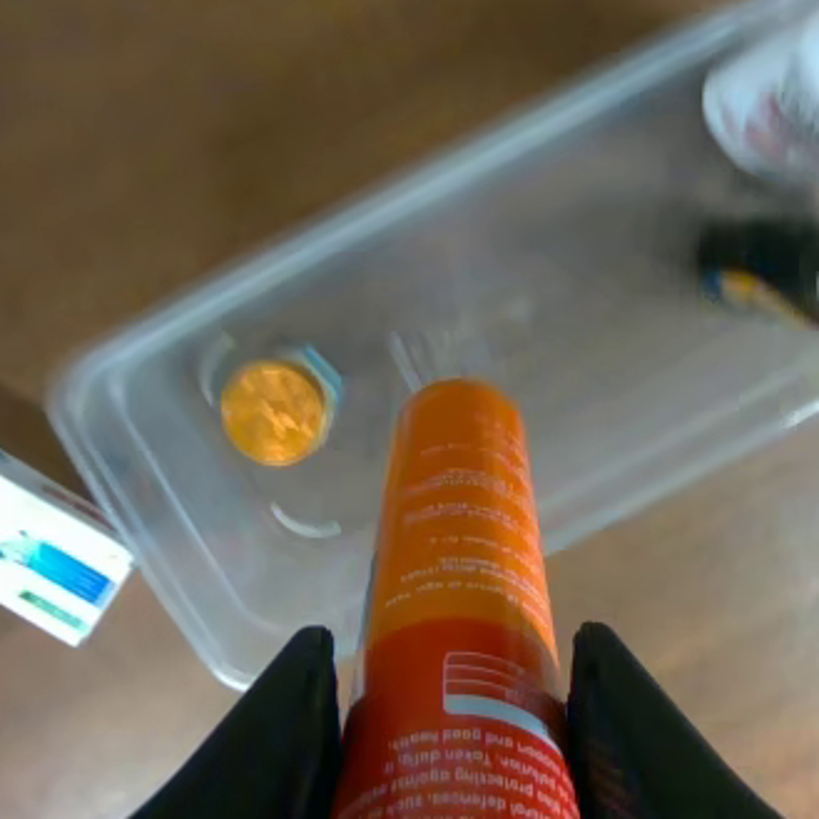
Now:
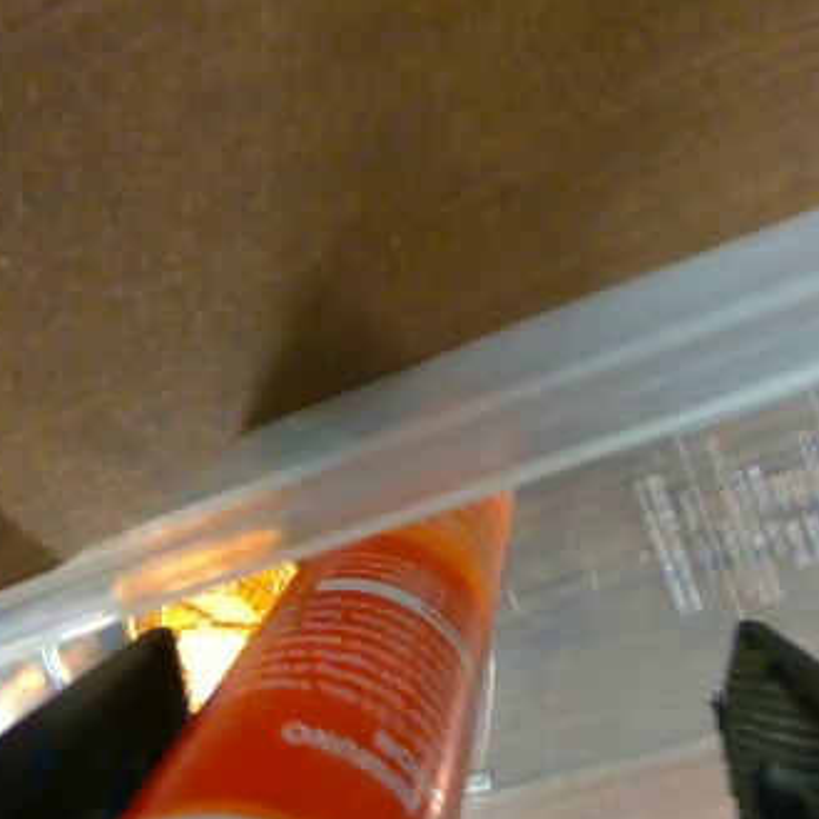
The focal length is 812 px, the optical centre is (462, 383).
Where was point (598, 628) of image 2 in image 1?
[375, 429]
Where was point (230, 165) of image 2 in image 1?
[165, 208]
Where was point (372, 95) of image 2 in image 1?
[232, 171]
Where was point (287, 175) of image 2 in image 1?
[194, 211]
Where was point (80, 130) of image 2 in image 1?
[86, 197]
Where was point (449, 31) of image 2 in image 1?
[266, 139]
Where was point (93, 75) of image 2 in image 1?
[92, 170]
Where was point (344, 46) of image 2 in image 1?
[217, 149]
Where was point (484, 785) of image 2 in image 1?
[327, 533]
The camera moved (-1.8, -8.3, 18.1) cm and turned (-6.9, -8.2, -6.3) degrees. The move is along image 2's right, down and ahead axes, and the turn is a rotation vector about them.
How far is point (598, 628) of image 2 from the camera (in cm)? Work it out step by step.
In image 1: (375, 429)
Lens distortion: small
With the camera's turn undone = (375, 429) rotated by (6.9, 8.2, 6.3) degrees = (492, 328)
Parallax in y = 328 − 628 = -300 px
Pixels from centre = 328 − 383 = -55 px
Depth = (focal length × move down − pixels from centre × move ahead) ÷ parallax = (812 × (-8.3) − (-55) × 18.1) ÷ (-300) = (-6739.6 − (-995.5)) ÷ (-300) = -5744.1 ÷ (-300) = 19.1 cm
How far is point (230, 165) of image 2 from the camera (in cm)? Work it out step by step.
In image 1: (165, 208)
Lens distortion: small
With the camera's turn undone = (165, 208) rotated by (6.9, 8.2, 6.3) degrees = (309, 86)
Parallax in x = 309 − 230 = 79 px
Pixels from centre = 309 − 462 = -153 px
Depth = (focal length × move right − pixels from centre × move ahead) ÷ parallax = (812 × (-1.8) − (-153) × 18.1) ÷ 79 = (-1461.6 − (-2769.3)) ÷ 79 = 1307.7 ÷ 79 = 16.6 cm
